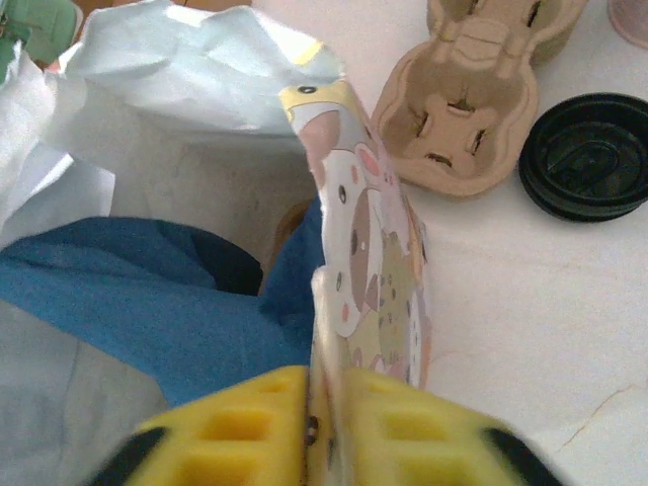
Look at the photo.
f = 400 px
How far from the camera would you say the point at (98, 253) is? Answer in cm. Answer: ~14.6 cm
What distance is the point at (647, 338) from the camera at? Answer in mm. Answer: ~282 mm
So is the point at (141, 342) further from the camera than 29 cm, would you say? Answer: Nope
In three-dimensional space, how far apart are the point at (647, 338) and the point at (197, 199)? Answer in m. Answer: ~0.321 m
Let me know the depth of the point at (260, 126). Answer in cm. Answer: ~17.0 cm
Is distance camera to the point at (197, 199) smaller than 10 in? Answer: Yep
